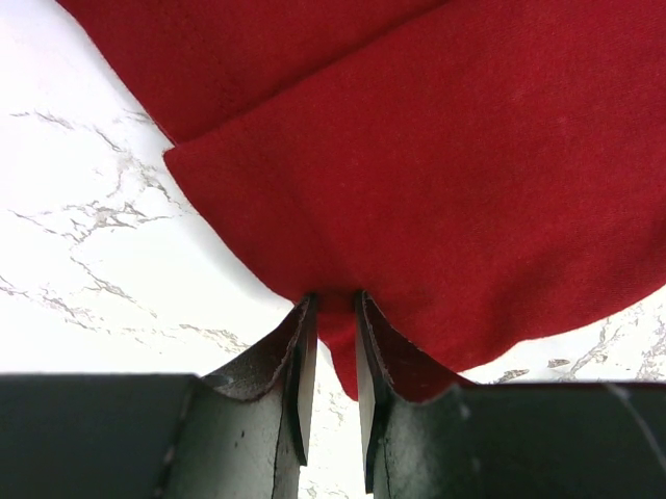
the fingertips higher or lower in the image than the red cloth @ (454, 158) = lower
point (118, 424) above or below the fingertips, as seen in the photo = below
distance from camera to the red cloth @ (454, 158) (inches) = 5
